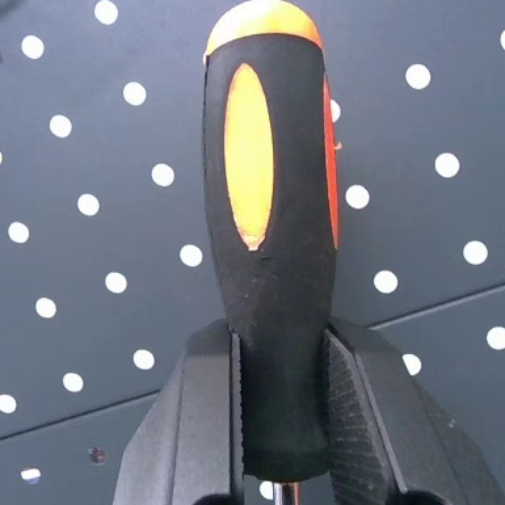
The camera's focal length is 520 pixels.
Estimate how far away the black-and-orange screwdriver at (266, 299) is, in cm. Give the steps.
Real size ≈ 1.8 cm
Endpoints: (225, 301), (331, 296)
Size in the image = √((331 - 225)² + (301 - 296)²) = 106 px
Depth = focal length · real size / size in the image = 520 · 1.8 / 106 = 8.8 cm
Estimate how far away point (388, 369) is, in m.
0.076
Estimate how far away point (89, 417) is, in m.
0.161
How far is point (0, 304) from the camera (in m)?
0.160
